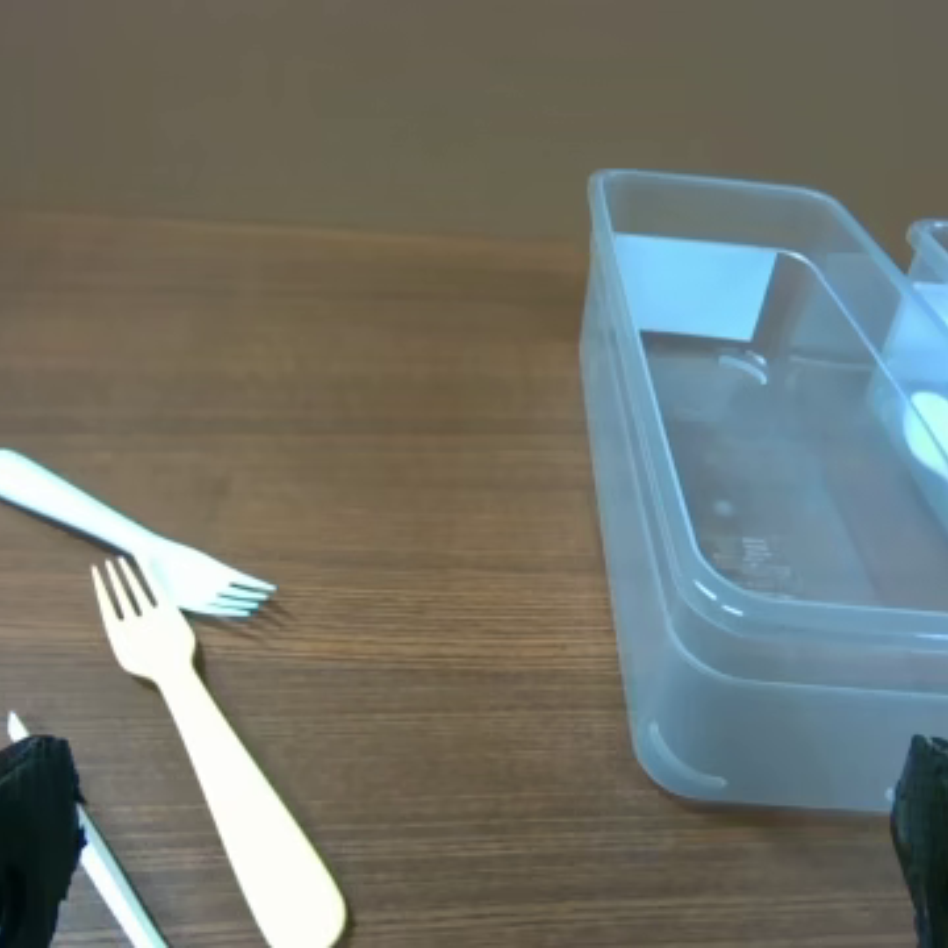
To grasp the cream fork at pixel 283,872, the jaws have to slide left.
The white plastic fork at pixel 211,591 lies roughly 247mm from the fingertips.
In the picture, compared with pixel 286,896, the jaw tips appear higher.
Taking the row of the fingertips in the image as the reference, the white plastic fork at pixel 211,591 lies above it.
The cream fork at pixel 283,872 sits 240mm from the camera.
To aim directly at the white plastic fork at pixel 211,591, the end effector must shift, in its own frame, down.
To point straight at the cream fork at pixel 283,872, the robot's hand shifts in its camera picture down.
